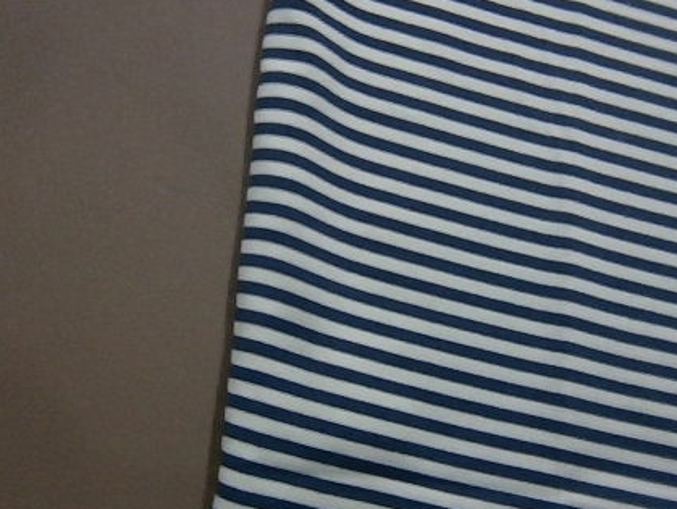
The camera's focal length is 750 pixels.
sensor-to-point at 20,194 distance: 17 centimetres.
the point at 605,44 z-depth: 20 centimetres.
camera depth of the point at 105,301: 17 centimetres.
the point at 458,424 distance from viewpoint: 18 centimetres.
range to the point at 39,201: 17 centimetres.
